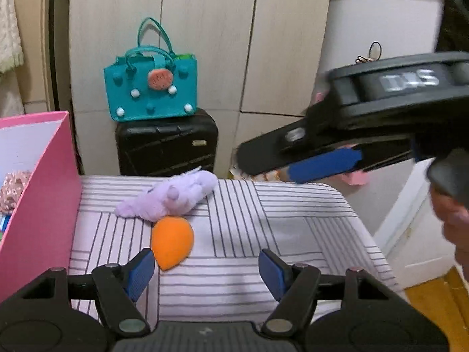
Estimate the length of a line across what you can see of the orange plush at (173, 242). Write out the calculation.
Physical span ~ 4.5 cm
Edges: (163, 218), (182, 262)
Apparent span = sqrt((182 - 163)**2 + (262 - 218)**2) = 48 px
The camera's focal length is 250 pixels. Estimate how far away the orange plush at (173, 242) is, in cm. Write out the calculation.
Depth = focal length * physical span / apparent span = 250 * 4.5 / 48 = 23.4 cm
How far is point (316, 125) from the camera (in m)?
0.085
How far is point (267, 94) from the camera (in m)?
1.007
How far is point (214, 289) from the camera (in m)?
0.218
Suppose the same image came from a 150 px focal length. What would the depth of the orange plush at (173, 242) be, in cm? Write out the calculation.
Depth = focal length * physical span / apparent span = 150 * 4.5 / 48 = 14.1 cm
